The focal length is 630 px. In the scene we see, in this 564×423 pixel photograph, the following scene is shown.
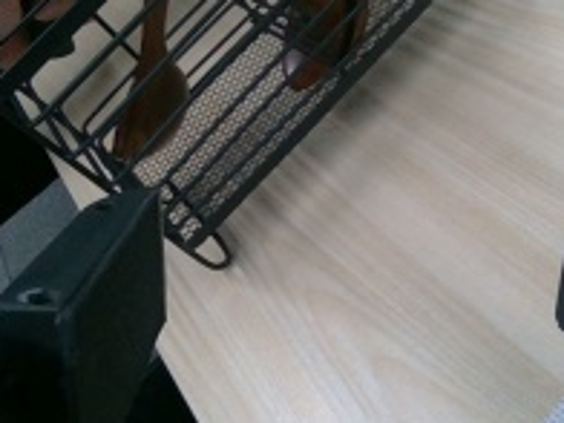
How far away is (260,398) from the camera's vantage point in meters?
0.242

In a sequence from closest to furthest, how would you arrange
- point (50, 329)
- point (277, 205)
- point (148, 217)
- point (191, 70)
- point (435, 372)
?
point (50, 329)
point (148, 217)
point (435, 372)
point (277, 205)
point (191, 70)

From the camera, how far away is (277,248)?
274 millimetres

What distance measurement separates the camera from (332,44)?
25.1 centimetres

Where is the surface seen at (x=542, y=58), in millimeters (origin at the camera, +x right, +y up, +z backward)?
(106, 62, -248)

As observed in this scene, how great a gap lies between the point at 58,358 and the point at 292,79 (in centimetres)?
21.9

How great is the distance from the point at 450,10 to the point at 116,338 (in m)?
0.257

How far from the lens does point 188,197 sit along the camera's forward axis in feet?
1.034

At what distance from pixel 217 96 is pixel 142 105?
0.090 metres

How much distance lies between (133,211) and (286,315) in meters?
0.170

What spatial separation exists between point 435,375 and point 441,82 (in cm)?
12.8

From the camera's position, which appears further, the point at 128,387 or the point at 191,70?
the point at 191,70

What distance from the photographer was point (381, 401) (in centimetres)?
21.6

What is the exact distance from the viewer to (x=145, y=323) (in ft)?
0.298

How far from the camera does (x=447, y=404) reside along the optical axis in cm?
20.3

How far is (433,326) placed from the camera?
21.9cm

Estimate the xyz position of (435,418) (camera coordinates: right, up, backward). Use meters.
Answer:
(0.050, -0.067, -0.203)

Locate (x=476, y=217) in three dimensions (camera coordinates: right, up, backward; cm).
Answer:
(7.2, -0.2, -23.0)

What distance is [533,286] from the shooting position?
0.206 meters

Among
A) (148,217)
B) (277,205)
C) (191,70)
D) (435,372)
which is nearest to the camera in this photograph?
(148,217)

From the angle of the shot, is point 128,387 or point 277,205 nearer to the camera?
point 128,387
